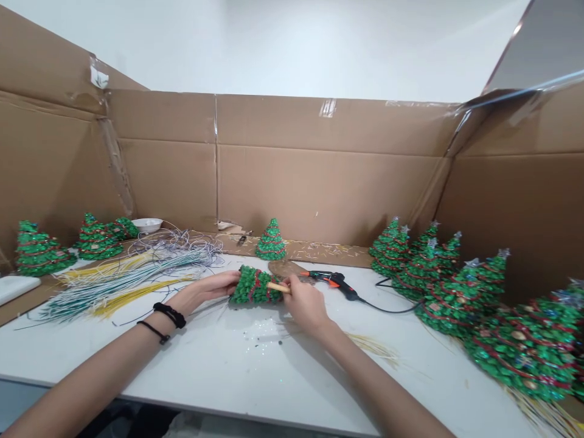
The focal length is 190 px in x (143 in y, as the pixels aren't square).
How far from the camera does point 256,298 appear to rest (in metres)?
0.39

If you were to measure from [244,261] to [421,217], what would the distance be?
66.7 cm

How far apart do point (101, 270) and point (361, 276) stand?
69.7cm

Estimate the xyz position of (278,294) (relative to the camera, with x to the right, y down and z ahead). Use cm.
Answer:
(-3.2, 21.2, 40.8)

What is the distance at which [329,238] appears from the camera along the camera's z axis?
81.1 centimetres

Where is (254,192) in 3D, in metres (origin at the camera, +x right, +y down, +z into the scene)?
(-0.143, -0.129, 0.702)

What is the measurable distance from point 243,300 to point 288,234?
17.23 inches

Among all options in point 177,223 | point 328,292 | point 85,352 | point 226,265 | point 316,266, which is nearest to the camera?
point 85,352

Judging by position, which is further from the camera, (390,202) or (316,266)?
(390,202)

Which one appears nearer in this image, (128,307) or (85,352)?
(85,352)

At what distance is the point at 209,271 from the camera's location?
49.6 cm

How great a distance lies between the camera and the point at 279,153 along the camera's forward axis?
0.64 metres

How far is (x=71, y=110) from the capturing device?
42.4cm

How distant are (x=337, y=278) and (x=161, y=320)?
0.41 metres

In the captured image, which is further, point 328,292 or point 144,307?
point 328,292

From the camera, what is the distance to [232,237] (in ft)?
2.43

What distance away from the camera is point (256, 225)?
0.77 m

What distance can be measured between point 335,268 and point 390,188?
408mm

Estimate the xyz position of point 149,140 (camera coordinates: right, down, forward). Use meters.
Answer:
(-0.470, -0.342, 0.579)

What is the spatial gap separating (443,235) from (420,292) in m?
0.38

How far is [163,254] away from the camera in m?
0.53

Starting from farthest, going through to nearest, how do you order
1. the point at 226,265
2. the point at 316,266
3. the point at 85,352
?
1. the point at 316,266
2. the point at 226,265
3. the point at 85,352

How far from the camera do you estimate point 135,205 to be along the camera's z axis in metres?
0.71
